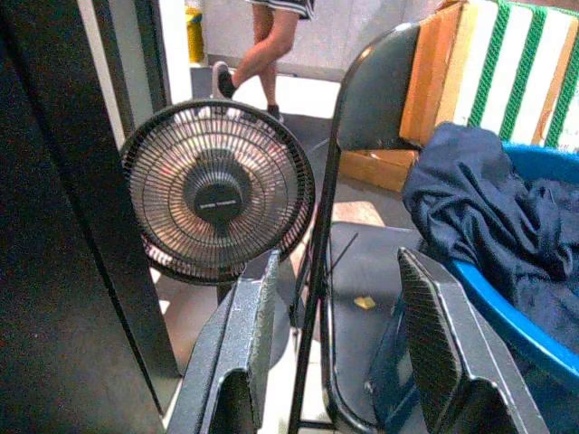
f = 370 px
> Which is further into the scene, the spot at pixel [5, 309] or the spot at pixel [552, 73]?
the spot at pixel [552, 73]
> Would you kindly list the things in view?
In view are a black fan, a dark folding chair, a blue container with dark cloth, a cardboard box, a striped item, a person's legs and two gripper fingers.
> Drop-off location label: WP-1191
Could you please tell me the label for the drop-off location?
The drop-off location label is WP-1191.
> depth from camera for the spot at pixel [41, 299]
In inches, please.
12.4 in
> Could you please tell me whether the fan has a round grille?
Yes, it does.
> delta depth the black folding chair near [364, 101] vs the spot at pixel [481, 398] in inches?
16.2 in
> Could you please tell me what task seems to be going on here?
Possibly handling dark cloth
